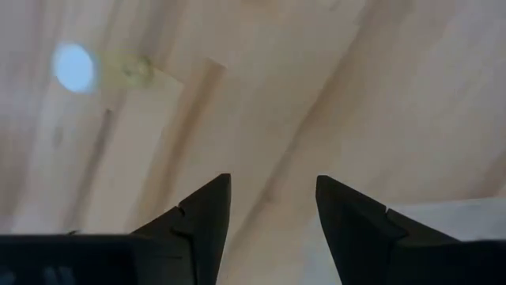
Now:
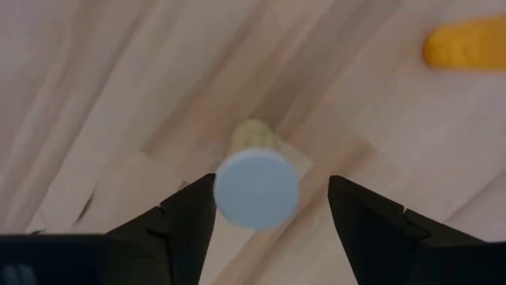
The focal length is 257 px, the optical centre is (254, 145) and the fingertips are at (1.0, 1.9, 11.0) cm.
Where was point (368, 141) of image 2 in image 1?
[213, 59]
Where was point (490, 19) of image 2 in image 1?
out of view
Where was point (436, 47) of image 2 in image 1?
out of view
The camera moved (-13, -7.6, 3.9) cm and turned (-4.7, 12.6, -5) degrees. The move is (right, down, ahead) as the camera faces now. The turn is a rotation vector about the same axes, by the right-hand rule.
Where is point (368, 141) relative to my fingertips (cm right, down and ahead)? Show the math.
Same point in image 1: (213, 59)
Lens distortion: small
With the camera's turn undone = (213, 59) rotated by (4.7, -12.6, 5) degrees = (159, 23)
Parallax in x = 159 - 368 = -209 px
Pixels from centre = 159 - 254 = -95 px
Depth = (focal length * move right - pixels from centre * move ahead) / parallax = (257 * (-13) - (-95) * 3.9) / (-209) = (-3341 - (-370.5)) / (-209) = -2970.5 / (-209) = 14.2 cm
Right of the camera = (x - centre x) * depth / focal length = (368 - 254) * 14.2 / 257 = 6.3 cm
Down from the camera = (y - centre y) * depth / focal length = (141 - 145) * 14.2 / 257 = -0.2 cm
From the fingertips = (right, down, depth) - fingertips = (6.3, -0.2, 14.2) - (1.0, 1.9, 11.0) = (5.3, -2.1, 3.2) cm
Between the fingers? no
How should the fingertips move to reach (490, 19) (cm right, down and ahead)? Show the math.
Same point in image 1: out of view, so can't triangulate
Depth ~ 9.8 cm
Right of the camera = (x - centre x) * depth / focal length = (490 - 254) * 9.8 / 257 = 9.0 cm
Down from the camera = (y - centre y) * depth / focal length = (19 - 145) * 9.8 / 257 = -4.8 cm
From the fingertips = (right, down, depth) - fingertips = (9.0, -4.8, 9.8) - (1.0, 1.9, 11.0) = (8.0, -6.7, -1.2) cm
Between the fingers? no
